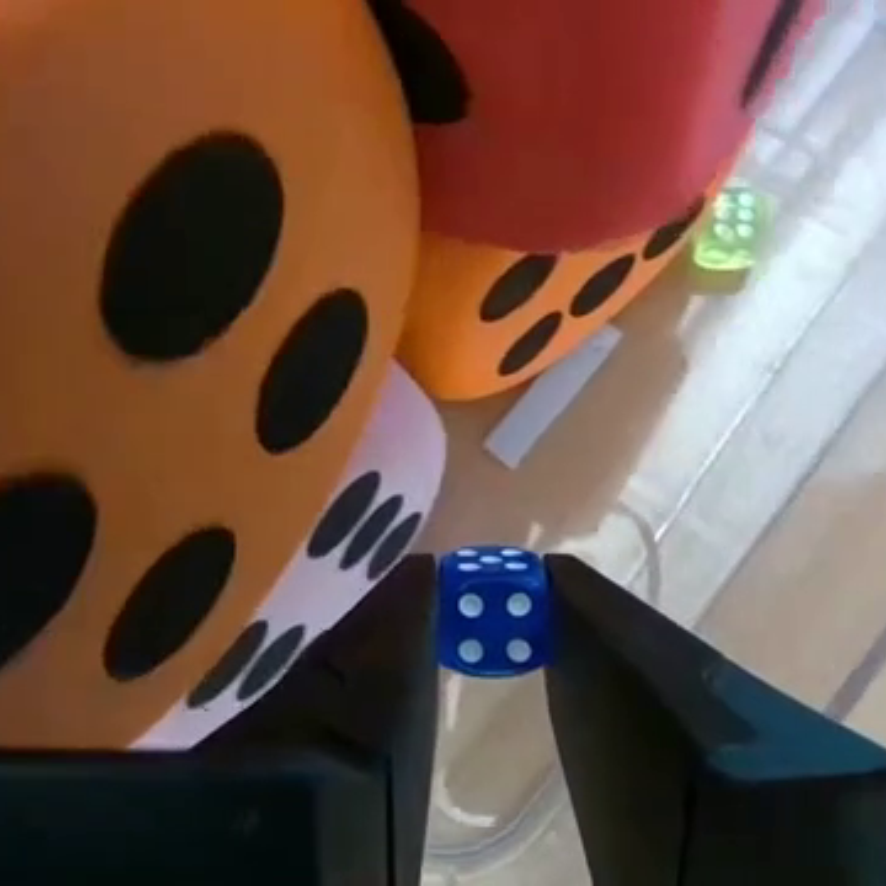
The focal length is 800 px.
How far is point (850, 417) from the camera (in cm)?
17.6
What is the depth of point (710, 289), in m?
0.19
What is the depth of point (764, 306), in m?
0.18
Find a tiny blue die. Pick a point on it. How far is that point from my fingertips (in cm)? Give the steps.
Where the fingertips would meet: pixel (482, 590), depth ≈ 11.0 cm
Tiny blue die: pixel (490, 611), depth ≈ 9.9 cm
Ahead = object depth - fingertip depth = 9.9 - 11.0 = -1.1 cm
Right of the fingertips ≈ 0.0 cm
Down from the fingertips ≈ 0.1 cm
Total distance = √(ahead² + right² + down²) = √((-1.1)² + 0.0² + 0.1²) = 1.1 cm
